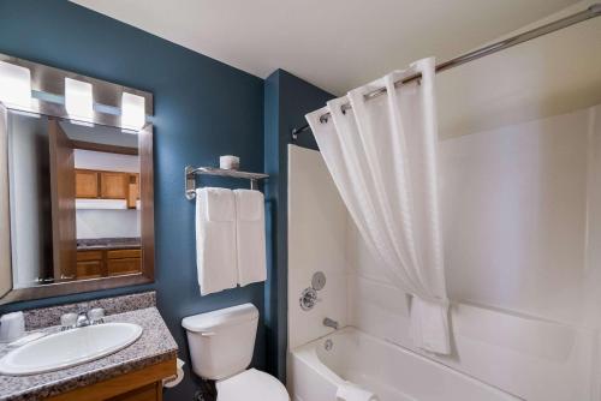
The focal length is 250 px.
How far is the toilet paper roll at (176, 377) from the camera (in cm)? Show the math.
Edge pixels: (183, 360), (166, 388)
Physical span ≈ 15.6 cm
Span in pixels = √((183 − 166)² + (388 − 360)²) = 33 px
Distance = focal length × physical span / span in pixels = 250 × 15.6 / 33 = 118.2 cm
